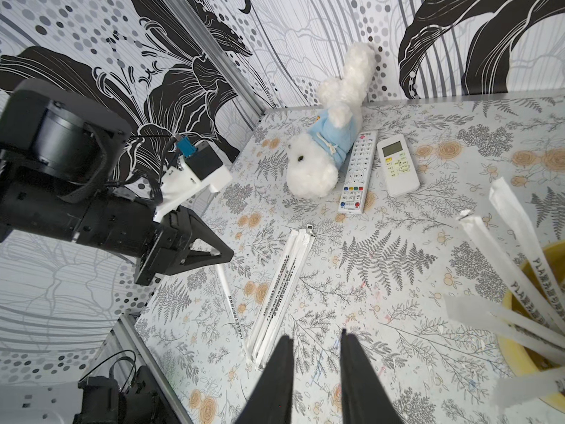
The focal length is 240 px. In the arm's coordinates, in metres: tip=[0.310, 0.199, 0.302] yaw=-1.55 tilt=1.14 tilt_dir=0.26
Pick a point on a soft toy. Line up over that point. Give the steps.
Soft toy: pixel (319, 149)
Where the gripper would land: (418, 380)
Offset right in the image ≈ -0.091 m
Offset up in the image ≈ 0.343 m
Image right, in the arm's axes = (cos(yaw), sin(yaw)) = (cos(-1.55), sin(-1.55)) = (0.021, -1.000)
Image up, in the arm's axes = (-sin(yaw), cos(yaw)) = (1.000, 0.021)
Move = offset right × image right + offset up × image up = -0.091 × (0.021, -1.000) + 0.343 × (1.000, 0.021) = (0.341, 0.098) m
New position = tip + move = (0.310, 0.199) + (0.341, 0.098) = (0.651, 0.297) m
Length of the move = √(0.341² + 0.098²) = 0.355 m
Lined up to begin with (within 0.02 m)? 0.355 ≥ 0.02, so no
